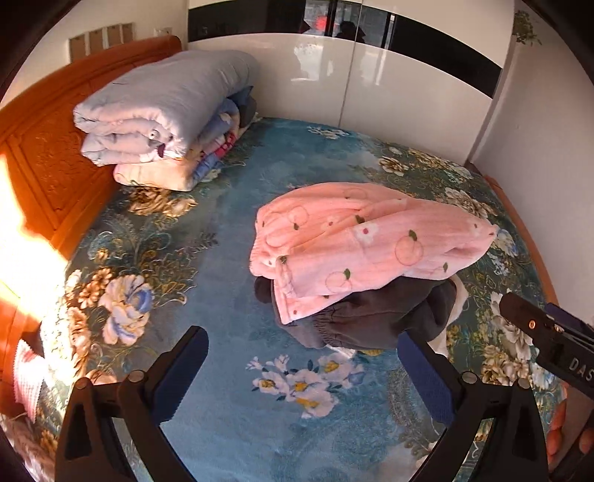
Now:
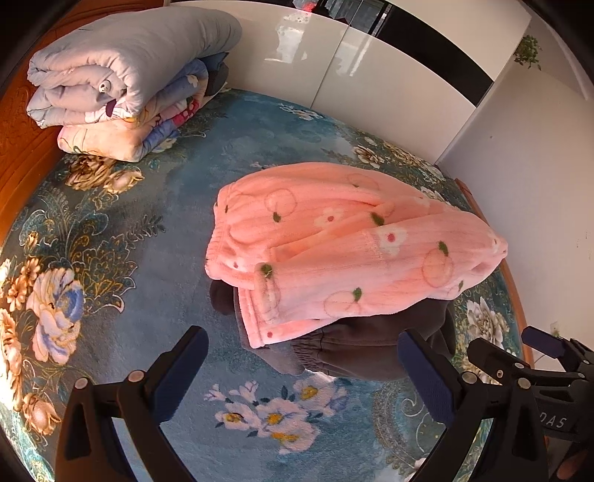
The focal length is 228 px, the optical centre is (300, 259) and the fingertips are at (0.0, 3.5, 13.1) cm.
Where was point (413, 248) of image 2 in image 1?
[385, 237]
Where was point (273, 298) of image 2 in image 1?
[287, 276]
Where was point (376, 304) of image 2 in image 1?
[363, 281]
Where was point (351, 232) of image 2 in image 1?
[339, 230]
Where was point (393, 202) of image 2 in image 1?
[373, 206]
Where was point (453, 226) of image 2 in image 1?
[424, 217]
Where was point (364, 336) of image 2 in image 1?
[361, 308]
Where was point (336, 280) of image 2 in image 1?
[329, 263]
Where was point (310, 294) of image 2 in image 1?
[313, 273]
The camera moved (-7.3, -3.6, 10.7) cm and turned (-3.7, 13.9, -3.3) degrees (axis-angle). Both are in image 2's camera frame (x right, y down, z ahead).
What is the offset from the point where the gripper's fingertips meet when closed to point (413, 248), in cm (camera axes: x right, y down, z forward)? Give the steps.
In image 1: (385, 237)
Lens distortion: small
With the camera's turn undone = (385, 237) rotated by (3.7, -13.9, 3.3) degrees = (328, 227)
Shift in x = 328 - 413 = -85 px
Pixels from centre = 328 - 300 = 28 px
Depth = (focal length * move right - pixels from centre * move ahead) / shift = (228 * (-7.3) - 28 * 10.7) / (-85) = (-1664.4 - 299.6) / (-85) = -1964 / (-85) = 23.1 cm
Right of the camera: about 12.6 cm
Down from the camera: about -1.3 cm
Offset = (right, down, depth) - fingertips = (12.6, -1.3, 23.1) - (0.0, 3.5, 13.1) = (12.6, -4.8, 10.0) cm
Would the fingertips close on that exact spot? no
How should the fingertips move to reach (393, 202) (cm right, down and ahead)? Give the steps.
In image 1: (373, 206)
Lens distortion: small
With the camera's turn undone = (373, 206) rotated by (3.7, -13.9, 3.3) degrees = (319, 196)
Shift in x = 319 - 393 = -74 px
Pixels from centre = 319 - 300 = 19 px
Depth = (focal length * move right - pixels from centre * move ahead) / shift = (228 * (-7.3) - 19 * 10.7) / (-74) = (-1664.4 - 203.3) / (-74) = -1867.7 / (-74) = 25.2 cm
Right of the camera: about 11.2 cm
Down from the camera: about -6.8 cm
Offset = (right, down, depth) - fingertips = (11.2, -6.8, 25.2) - (0.0, 3.5, 13.1) = (11.2, -10.3, 12.1) cm
Would the fingertips close on that exact spot? no
